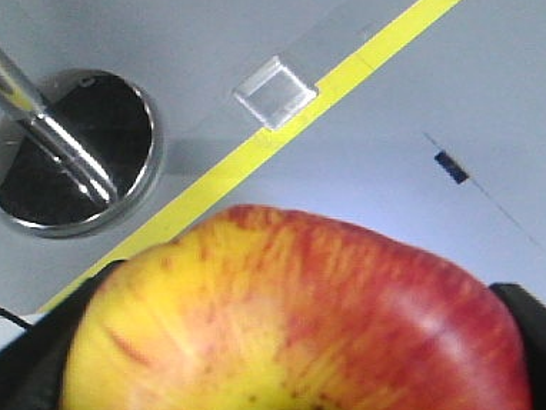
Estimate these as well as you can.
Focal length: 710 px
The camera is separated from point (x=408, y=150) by 3.9 ft.
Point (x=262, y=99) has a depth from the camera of 4.2 ft.
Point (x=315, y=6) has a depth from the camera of 4.4 ft.
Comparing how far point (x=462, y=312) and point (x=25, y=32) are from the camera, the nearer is point (x=462, y=312).
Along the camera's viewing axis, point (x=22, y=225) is 4.0 ft out.
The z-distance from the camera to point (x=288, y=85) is 4.2 ft.
